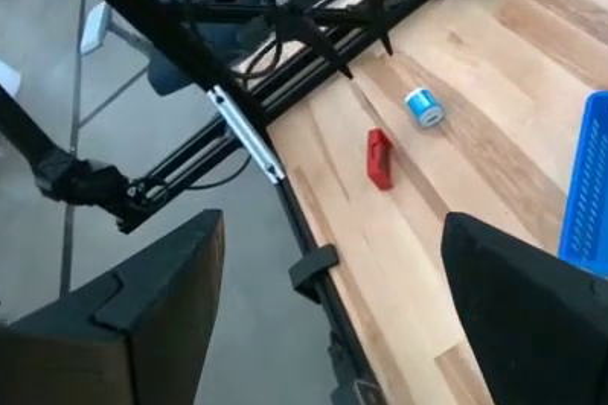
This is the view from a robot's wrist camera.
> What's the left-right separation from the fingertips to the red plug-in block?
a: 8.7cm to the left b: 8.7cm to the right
b
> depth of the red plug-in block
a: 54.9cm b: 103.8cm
a
